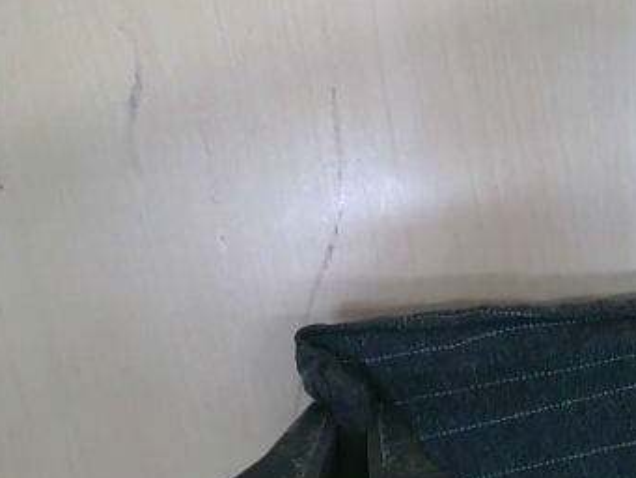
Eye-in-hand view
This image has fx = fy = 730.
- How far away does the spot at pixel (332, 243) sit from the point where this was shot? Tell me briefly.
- About 15.6 cm.
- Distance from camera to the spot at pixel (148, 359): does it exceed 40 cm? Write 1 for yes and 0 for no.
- 0
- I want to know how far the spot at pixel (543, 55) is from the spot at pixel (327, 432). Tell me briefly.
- Somewhere around 8.4 cm.
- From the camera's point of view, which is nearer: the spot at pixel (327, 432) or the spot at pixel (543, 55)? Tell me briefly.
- The closer one is the spot at pixel (327, 432).
